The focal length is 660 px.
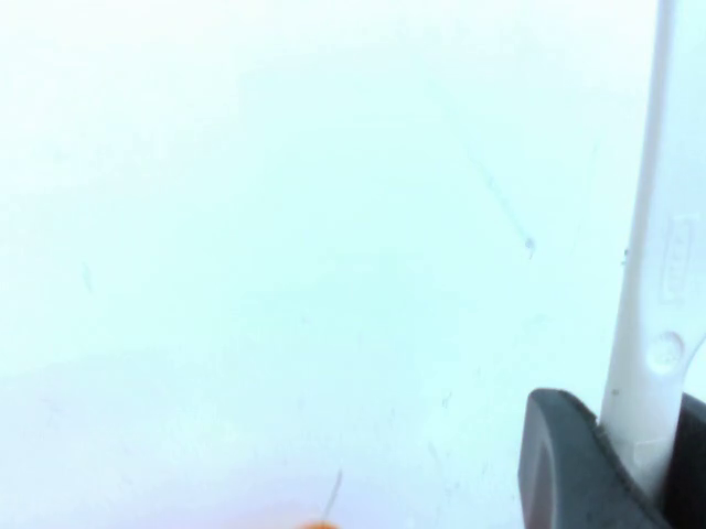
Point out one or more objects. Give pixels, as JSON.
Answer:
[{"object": "knife", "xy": [661, 277]}]

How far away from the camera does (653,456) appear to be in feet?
0.349

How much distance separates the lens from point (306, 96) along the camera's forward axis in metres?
0.246

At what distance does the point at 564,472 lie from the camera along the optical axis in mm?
85

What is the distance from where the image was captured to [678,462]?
3.99 inches

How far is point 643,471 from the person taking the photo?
0.107m

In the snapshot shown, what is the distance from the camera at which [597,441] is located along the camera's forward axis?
0.092 metres

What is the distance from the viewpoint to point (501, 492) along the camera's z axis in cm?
36.3

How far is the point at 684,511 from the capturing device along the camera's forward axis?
0.100 m
